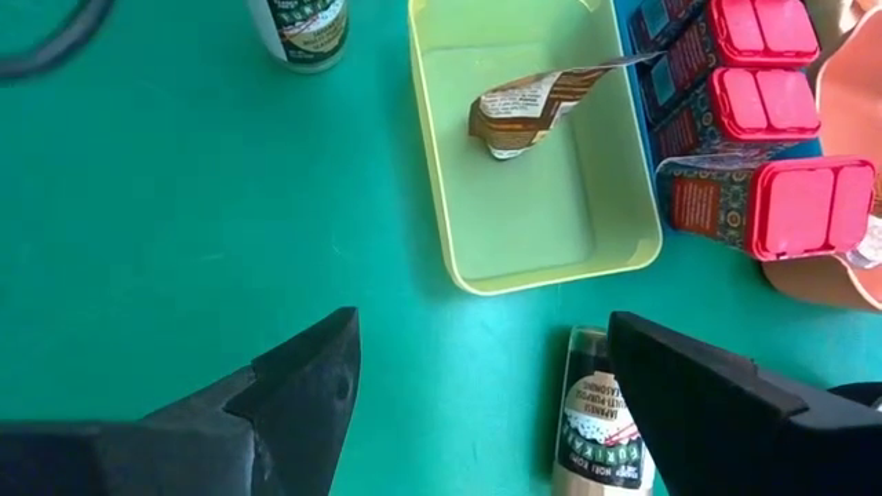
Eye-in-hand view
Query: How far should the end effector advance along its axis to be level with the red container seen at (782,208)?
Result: 10.4cm.
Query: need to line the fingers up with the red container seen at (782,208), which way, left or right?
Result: Right.
